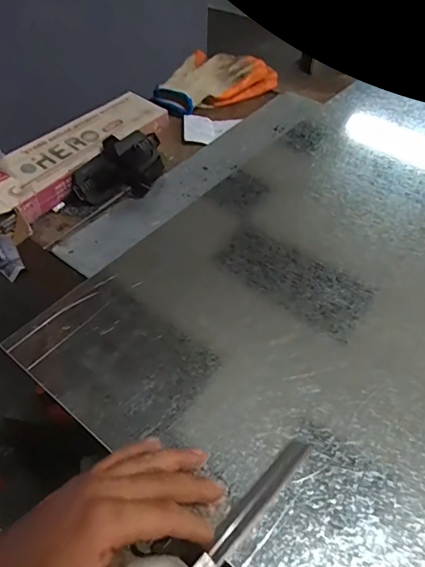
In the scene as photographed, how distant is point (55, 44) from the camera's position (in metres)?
1.700

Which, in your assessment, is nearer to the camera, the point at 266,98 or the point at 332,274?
the point at 332,274

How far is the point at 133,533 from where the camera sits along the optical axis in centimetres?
26.0

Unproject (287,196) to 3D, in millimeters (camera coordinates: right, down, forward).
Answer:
(104, -122, 591)

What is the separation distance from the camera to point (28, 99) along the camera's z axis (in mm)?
1713

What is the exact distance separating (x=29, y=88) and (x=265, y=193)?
4.959 ft

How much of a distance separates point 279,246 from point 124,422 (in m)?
0.275

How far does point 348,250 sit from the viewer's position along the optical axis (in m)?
0.525

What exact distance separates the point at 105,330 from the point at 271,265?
0.206m

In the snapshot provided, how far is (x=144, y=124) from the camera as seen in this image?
0.655m

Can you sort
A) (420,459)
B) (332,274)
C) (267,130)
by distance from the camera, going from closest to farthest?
(420,459) < (332,274) < (267,130)

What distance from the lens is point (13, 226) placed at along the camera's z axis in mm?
532

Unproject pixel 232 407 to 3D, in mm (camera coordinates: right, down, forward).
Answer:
(18, 114, 389)

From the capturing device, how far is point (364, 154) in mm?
669

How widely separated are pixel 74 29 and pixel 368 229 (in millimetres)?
1742

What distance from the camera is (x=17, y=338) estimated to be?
0.427 m

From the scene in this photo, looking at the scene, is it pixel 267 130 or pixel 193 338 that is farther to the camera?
pixel 267 130

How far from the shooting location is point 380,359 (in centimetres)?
42.4

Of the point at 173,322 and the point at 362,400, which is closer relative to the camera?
the point at 362,400

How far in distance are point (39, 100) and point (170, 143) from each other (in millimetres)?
1362

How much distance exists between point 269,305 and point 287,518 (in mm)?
211

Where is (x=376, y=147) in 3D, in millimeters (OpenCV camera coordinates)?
(265, -219, 683)

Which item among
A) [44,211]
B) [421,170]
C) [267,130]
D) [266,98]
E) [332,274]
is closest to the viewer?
[332,274]
